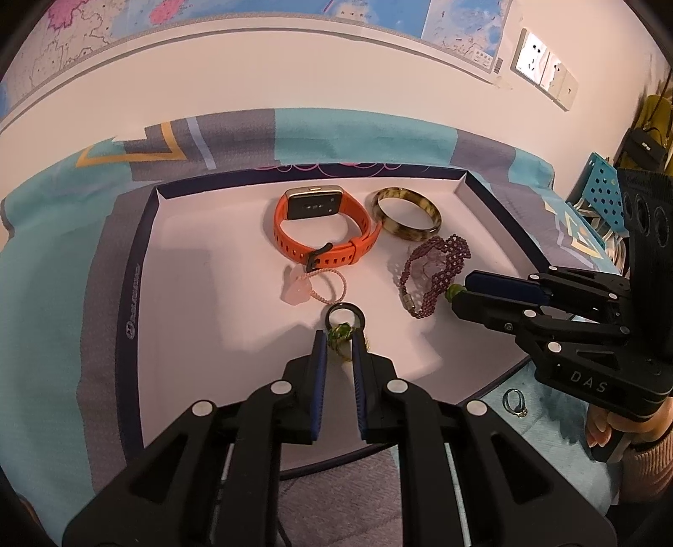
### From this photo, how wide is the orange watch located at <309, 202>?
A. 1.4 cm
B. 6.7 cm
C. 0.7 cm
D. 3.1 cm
B

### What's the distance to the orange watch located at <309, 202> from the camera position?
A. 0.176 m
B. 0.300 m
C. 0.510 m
A

